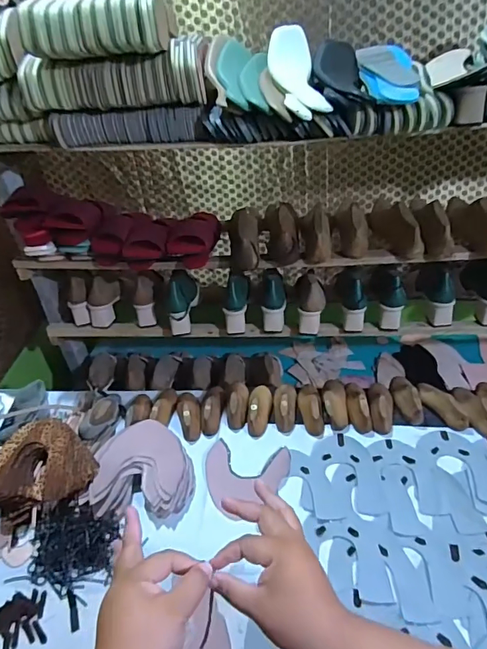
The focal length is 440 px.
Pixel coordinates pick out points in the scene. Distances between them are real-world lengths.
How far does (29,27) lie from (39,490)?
78.2 cm

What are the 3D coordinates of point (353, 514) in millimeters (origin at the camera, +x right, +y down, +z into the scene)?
(196, 337, 780)

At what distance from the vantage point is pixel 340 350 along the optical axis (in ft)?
4.498

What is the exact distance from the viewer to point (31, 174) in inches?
49.18

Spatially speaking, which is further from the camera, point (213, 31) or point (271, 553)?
point (213, 31)

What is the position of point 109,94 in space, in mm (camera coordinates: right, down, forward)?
(-236, -406, 778)

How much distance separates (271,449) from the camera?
3.001 ft

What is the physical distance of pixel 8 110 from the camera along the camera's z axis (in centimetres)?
82.5

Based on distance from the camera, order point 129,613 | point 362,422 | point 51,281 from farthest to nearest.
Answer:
point 51,281, point 362,422, point 129,613

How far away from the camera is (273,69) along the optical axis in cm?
81.3

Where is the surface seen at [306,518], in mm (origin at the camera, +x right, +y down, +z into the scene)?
(112, 343, 779)

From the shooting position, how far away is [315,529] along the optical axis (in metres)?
0.764

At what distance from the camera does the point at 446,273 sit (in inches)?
38.81

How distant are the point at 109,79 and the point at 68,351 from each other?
785mm

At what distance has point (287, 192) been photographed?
1.223 metres

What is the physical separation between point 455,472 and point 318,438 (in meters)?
0.262

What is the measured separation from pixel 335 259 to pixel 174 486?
0.557 metres

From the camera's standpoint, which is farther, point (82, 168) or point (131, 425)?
point (82, 168)

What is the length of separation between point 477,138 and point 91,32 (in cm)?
92.5

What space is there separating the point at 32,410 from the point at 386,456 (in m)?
0.778

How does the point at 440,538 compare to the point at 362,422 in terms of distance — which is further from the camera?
the point at 362,422

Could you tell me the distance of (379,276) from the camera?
1042mm

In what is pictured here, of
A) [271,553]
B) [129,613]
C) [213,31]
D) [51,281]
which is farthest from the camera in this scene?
[51,281]
